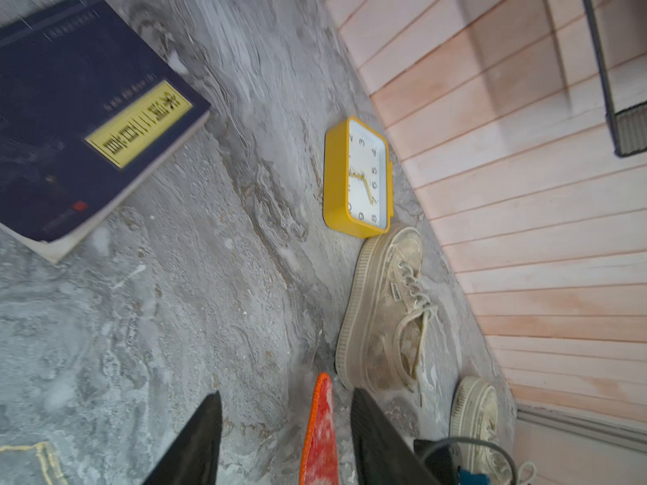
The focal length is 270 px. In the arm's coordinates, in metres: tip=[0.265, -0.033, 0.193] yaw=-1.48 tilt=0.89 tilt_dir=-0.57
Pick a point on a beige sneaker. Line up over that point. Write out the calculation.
Beige sneaker: pixel (384, 324)
Spot straight below the gripper: (161, 345)
Offset right in the image ≈ 0.236 m
Offset up in the image ≈ 0.010 m
Image right, in the arm's axes = (cos(yaw), sin(yaw)) = (cos(-1.48), sin(-1.48)) = (0.091, -0.996)
Image up, in the arm's axes = (-sin(yaw), cos(yaw)) = (0.996, 0.091)
Move = offset right × image right + offset up × image up = 0.236 × (0.091, -0.996) + 0.010 × (0.996, 0.091) = (0.031, -0.234) m
Goal = tip + move = (0.265, -0.033) + (0.031, -0.234) = (0.296, -0.267) m
Length of the move = √(0.031² + (-0.234)²) = 0.236 m
Lined up already (within 0.02 m)? 0.236 ≥ 0.02, so no
